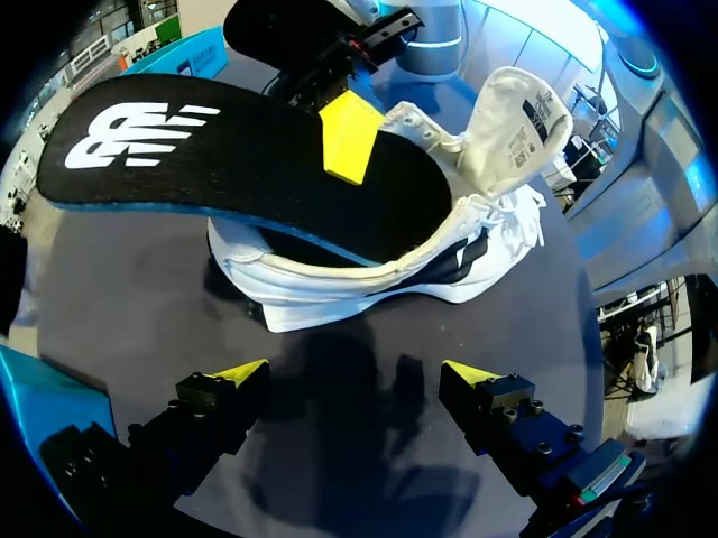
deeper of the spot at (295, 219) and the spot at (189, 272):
The spot at (189, 272).
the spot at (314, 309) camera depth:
6.3 inches.
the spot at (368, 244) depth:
4.0 inches.
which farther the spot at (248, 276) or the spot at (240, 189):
The spot at (248, 276).
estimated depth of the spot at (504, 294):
8.1 inches.
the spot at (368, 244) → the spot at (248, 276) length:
2.4 inches.
